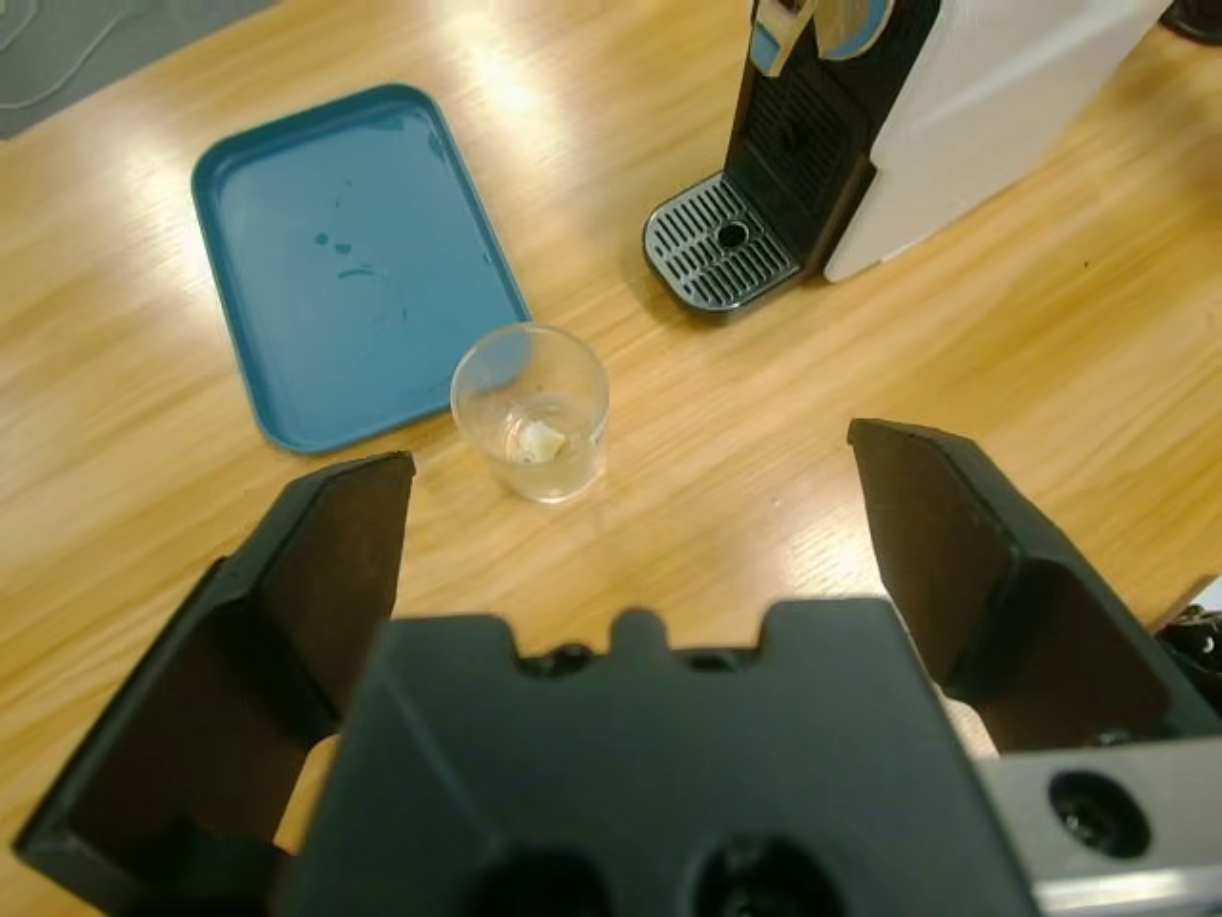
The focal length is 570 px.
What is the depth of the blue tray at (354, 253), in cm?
35.2
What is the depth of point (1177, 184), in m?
0.393
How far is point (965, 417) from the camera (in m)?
0.349
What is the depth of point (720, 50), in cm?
41.1
